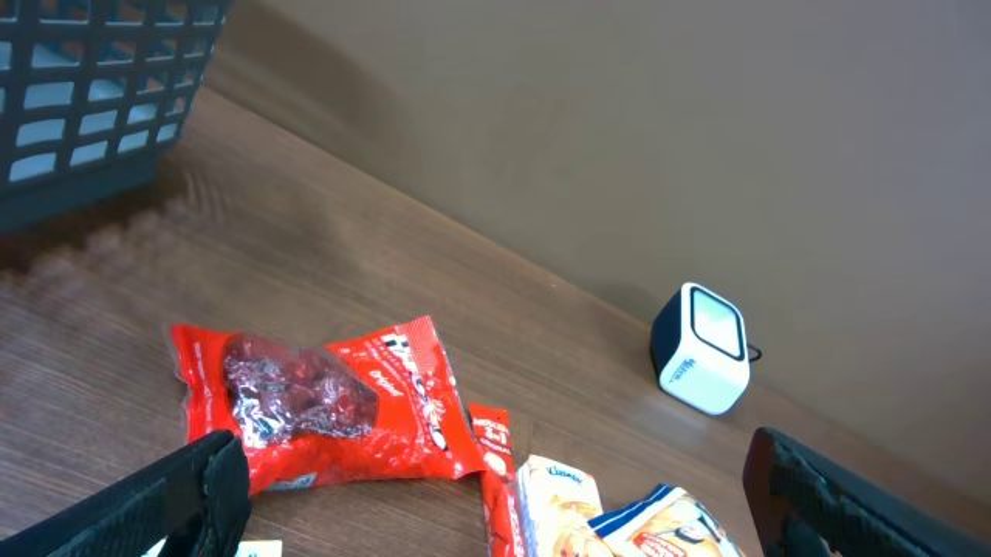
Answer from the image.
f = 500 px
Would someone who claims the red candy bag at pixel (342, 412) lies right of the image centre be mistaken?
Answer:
yes
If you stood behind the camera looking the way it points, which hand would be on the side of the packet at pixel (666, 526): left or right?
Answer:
right
